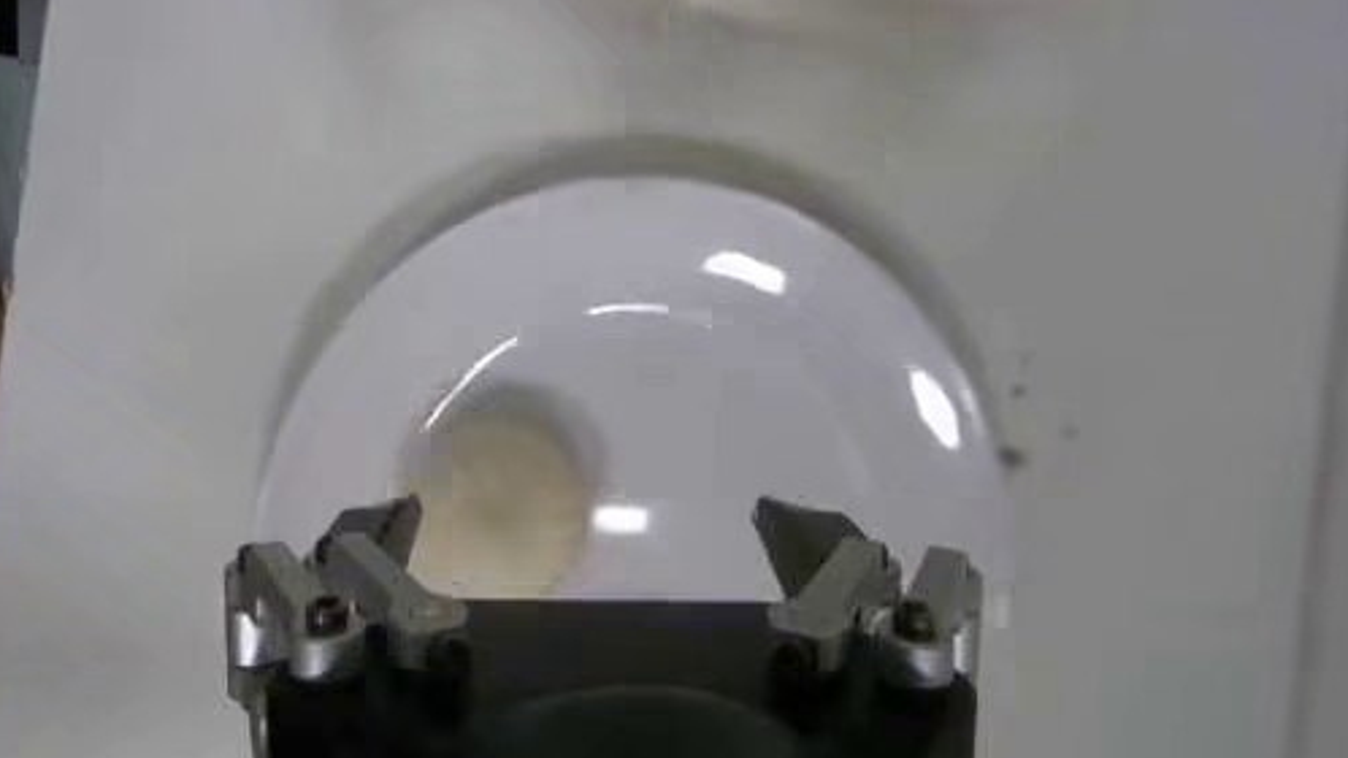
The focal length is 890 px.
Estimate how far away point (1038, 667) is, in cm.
38.7
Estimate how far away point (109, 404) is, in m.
0.361
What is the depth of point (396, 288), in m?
0.348
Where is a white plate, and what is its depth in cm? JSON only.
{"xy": [740, 366], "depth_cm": 37.2}
